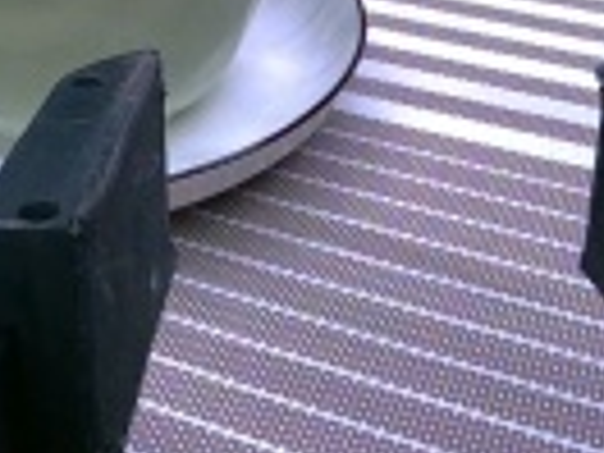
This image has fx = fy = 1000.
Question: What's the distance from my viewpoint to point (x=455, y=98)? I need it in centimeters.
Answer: The depth is 31.8 cm.

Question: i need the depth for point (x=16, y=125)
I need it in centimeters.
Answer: 25.9 cm, roughly.

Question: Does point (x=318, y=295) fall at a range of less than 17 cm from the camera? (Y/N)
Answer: N

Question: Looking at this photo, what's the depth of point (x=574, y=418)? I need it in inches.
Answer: 8.7 in from the camera.

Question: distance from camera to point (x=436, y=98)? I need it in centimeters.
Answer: 31.8 cm, roughly.

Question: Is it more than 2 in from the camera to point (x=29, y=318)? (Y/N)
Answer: Y

